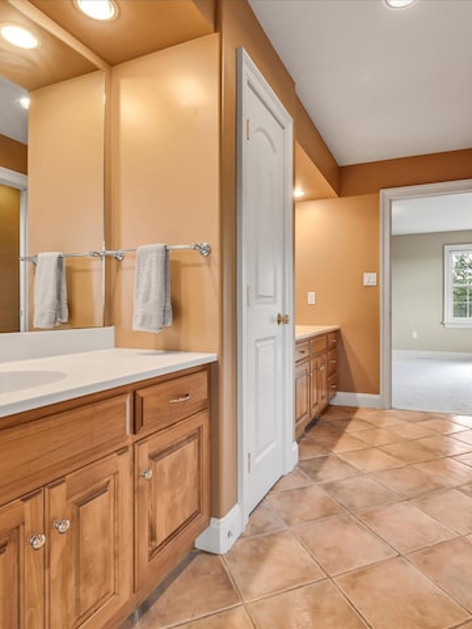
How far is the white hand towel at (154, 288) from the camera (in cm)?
157.6
